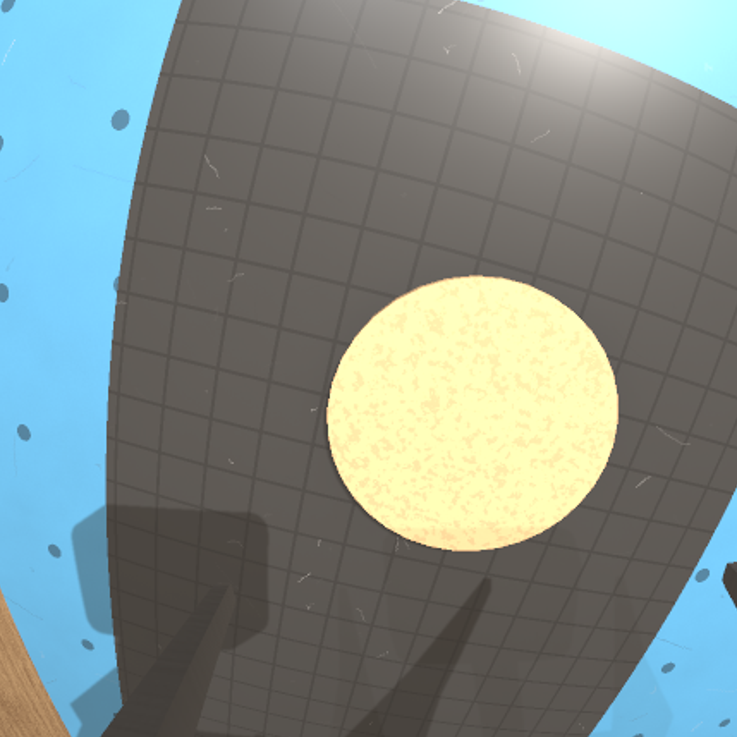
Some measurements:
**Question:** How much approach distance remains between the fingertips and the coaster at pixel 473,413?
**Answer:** 3.1 in.

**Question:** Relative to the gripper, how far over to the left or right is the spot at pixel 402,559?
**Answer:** Left by 0.7 in.

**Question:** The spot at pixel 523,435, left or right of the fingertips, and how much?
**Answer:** Right by 0.7 in.

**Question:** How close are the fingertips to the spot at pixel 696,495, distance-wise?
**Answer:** 4.8 in.

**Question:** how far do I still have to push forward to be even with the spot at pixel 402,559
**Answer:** 3.1 in.

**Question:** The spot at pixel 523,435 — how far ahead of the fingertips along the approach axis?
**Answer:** 3.1 in.

